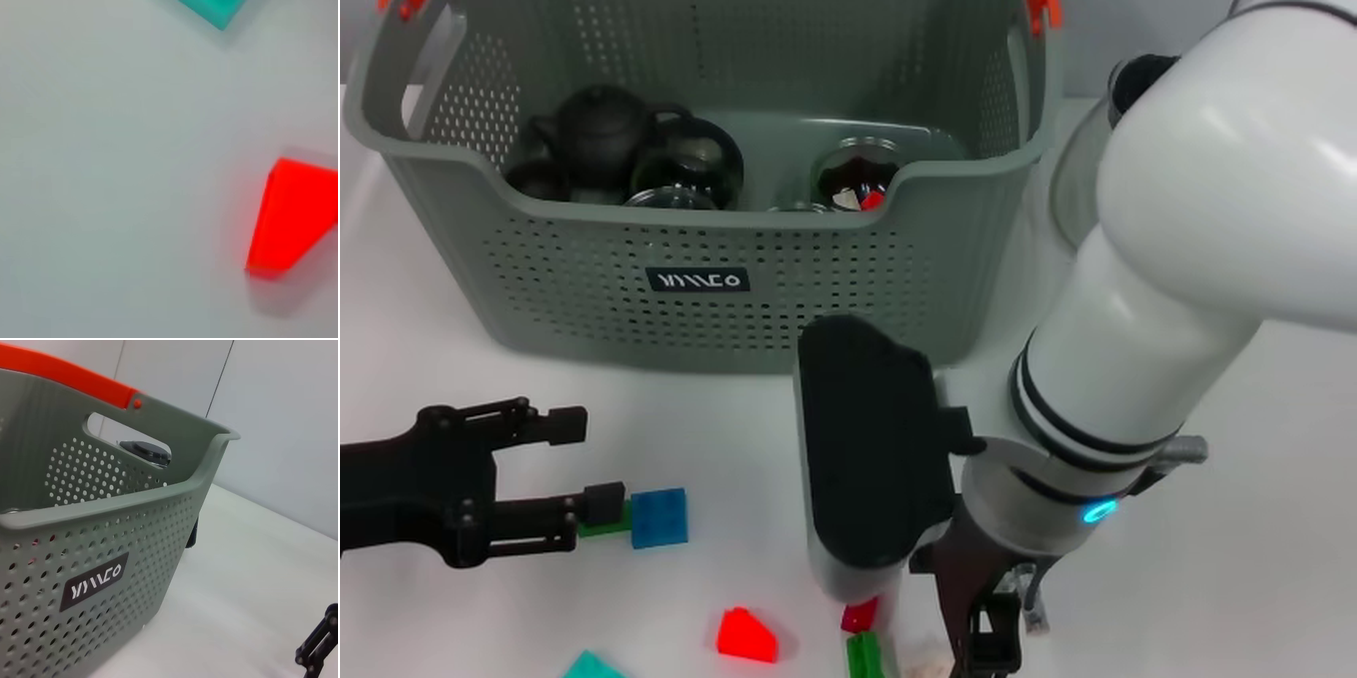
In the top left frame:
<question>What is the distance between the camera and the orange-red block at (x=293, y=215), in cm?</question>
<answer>20.7 cm.</answer>
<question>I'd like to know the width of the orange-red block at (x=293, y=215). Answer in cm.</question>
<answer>It measures about 2.0 cm.</answer>
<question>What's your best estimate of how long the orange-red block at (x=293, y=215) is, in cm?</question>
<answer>3.0 cm end to end.</answer>
